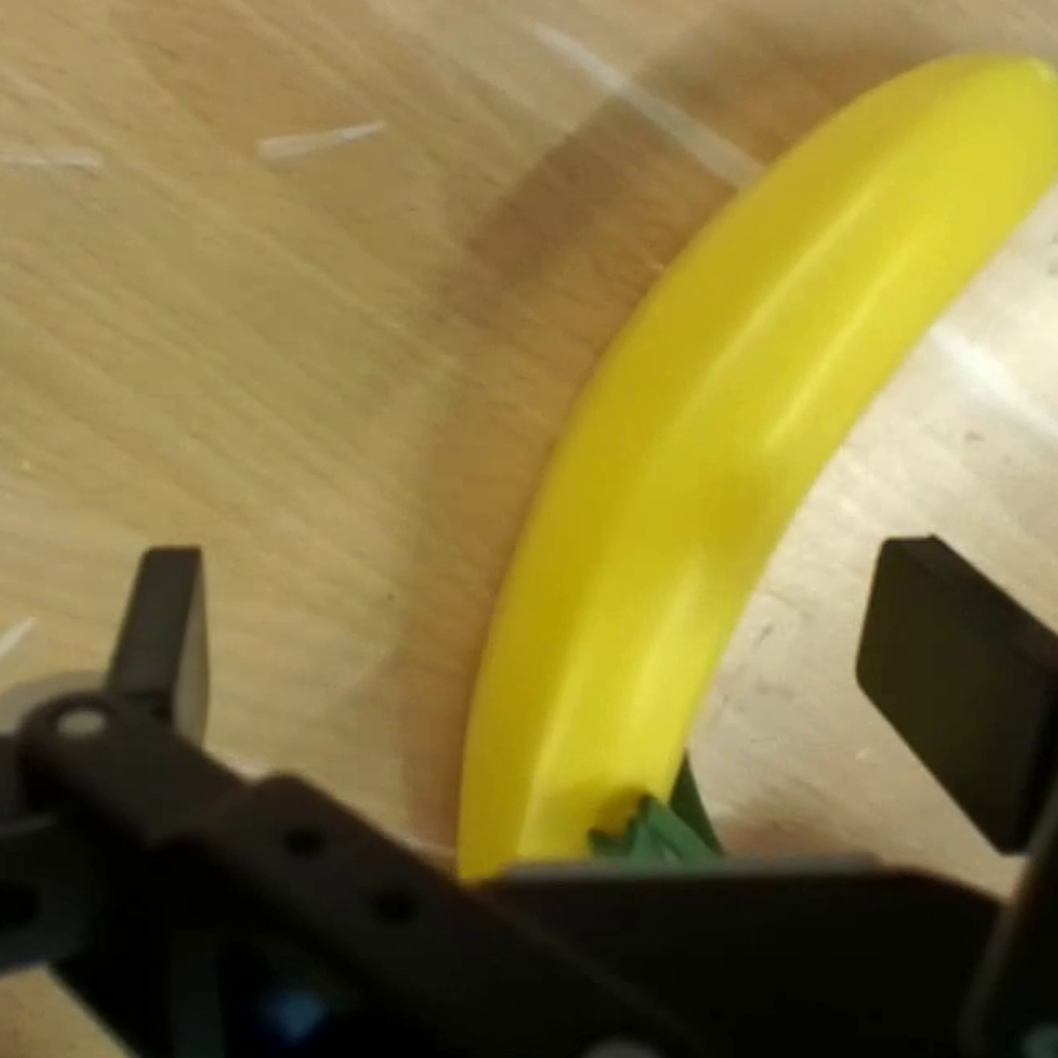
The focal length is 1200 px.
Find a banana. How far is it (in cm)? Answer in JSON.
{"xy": [790, 308], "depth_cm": 15.3}
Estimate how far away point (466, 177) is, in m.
0.18
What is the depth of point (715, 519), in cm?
15.9
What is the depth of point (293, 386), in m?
0.19
